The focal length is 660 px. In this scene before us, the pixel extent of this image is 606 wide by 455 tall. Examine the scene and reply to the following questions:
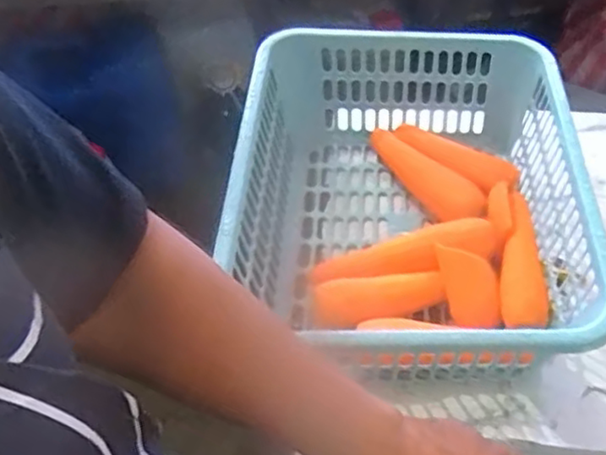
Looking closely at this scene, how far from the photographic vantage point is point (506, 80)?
711mm

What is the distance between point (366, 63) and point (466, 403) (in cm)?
37.8

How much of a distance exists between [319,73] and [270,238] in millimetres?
216

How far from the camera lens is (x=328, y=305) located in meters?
0.611

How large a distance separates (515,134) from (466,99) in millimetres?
69

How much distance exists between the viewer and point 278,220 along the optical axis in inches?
26.28

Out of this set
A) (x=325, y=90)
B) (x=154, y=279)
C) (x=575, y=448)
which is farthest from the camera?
(x=325, y=90)

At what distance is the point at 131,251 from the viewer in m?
0.372

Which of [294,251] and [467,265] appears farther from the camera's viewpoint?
[294,251]

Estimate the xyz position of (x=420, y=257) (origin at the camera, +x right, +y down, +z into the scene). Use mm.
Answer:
(111, 28, 617)

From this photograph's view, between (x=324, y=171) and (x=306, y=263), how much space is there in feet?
0.418

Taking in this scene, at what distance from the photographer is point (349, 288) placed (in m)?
0.611

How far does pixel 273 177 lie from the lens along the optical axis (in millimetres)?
672

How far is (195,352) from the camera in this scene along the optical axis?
0.398 m

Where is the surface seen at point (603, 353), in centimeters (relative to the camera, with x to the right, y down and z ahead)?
(27.3, 11.6, 57.1)

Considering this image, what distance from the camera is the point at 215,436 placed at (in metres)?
0.527

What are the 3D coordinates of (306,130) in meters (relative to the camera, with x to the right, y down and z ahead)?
(0.006, -0.115, 0.788)

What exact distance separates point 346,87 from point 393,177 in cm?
11.7

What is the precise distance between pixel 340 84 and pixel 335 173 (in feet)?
0.330

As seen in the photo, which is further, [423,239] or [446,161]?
[446,161]

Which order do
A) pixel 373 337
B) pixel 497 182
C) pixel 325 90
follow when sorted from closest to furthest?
1. pixel 373 337
2. pixel 497 182
3. pixel 325 90

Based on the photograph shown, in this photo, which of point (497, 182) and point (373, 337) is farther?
point (497, 182)

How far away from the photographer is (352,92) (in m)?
0.752
